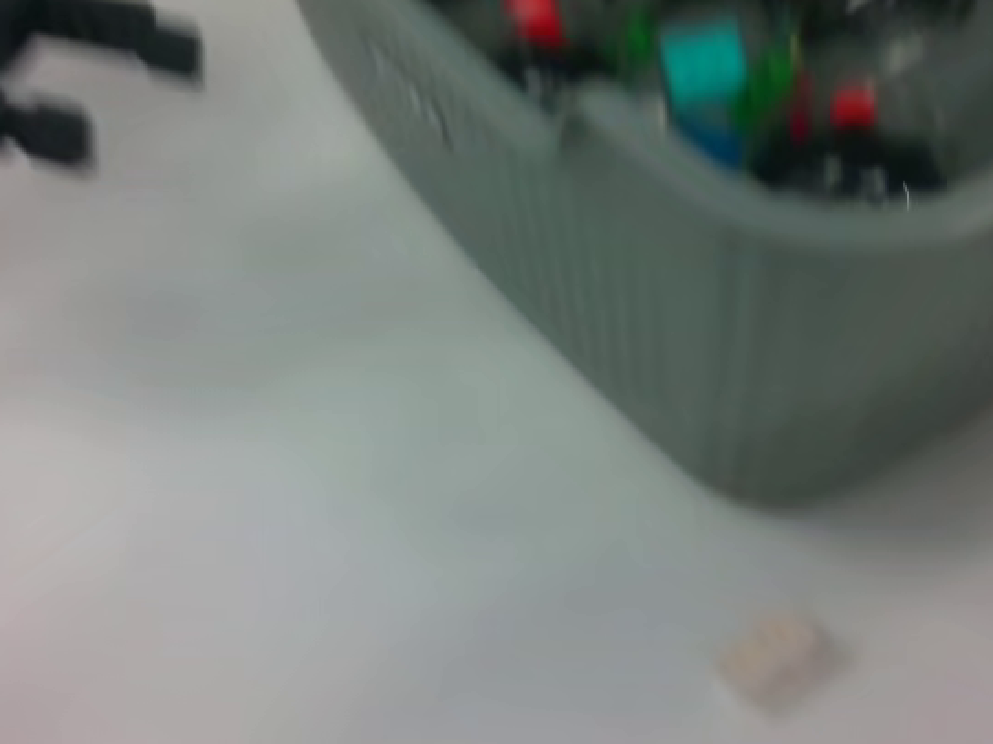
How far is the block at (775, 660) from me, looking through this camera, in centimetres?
37.1 centimetres
